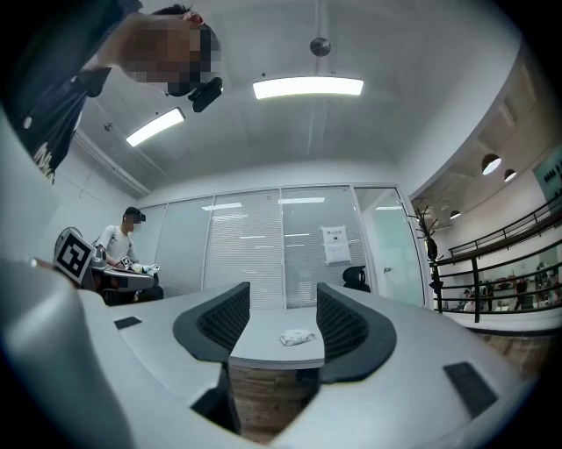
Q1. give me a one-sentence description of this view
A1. A fisheye view past two black gripper fingers in a bright office, with a small whitish item on a pale surface between them, one person leaning in close at the top left and another in a cap by a table at the left.

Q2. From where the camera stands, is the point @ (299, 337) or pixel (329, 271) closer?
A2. the point @ (299, 337)

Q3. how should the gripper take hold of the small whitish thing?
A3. close both fingers gently on its sides

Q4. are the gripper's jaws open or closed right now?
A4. open

